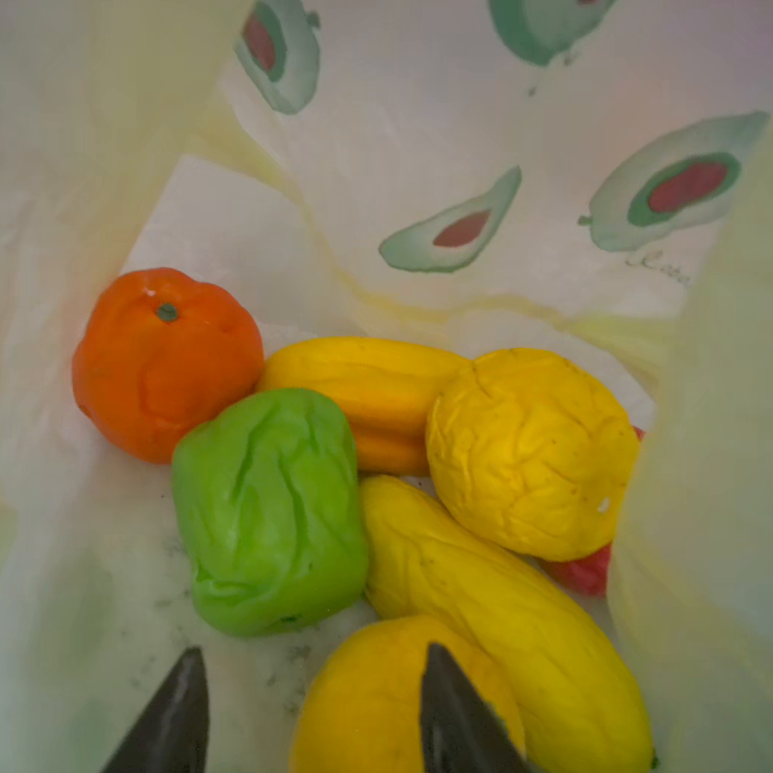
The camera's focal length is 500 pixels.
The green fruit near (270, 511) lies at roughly 0.153 m from the camera.
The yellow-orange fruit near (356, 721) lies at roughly 0.121 m from the camera.
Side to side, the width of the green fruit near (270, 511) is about 0.060 m.
